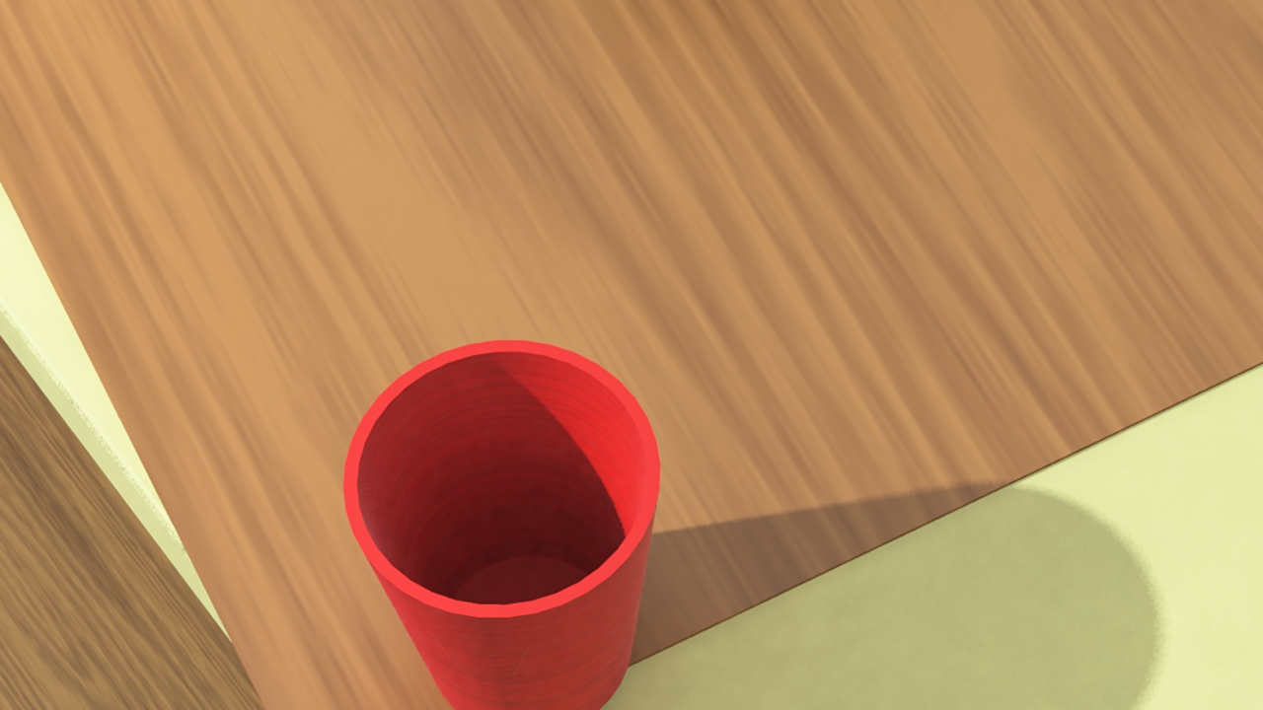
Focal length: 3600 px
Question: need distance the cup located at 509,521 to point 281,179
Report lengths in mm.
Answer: 128

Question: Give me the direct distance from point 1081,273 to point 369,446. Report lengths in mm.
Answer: 203

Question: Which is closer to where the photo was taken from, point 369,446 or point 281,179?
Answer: point 369,446

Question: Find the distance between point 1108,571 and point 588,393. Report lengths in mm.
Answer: 140

